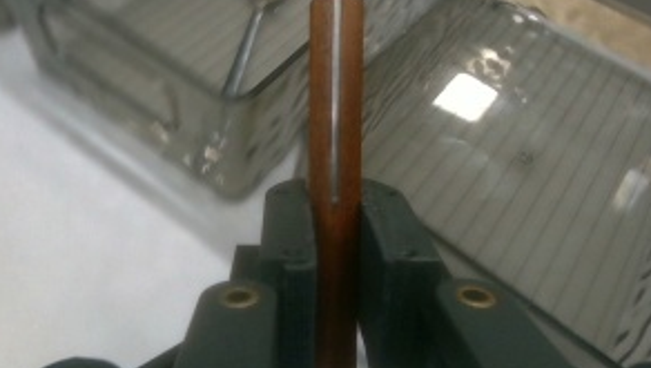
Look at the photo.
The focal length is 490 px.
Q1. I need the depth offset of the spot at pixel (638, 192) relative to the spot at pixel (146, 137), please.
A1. 4.8cm

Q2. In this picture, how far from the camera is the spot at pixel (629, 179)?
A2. 28.8cm

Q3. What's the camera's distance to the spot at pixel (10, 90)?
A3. 25.0cm

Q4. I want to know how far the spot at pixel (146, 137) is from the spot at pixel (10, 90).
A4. 8.8cm

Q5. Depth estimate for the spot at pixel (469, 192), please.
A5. 26.3cm

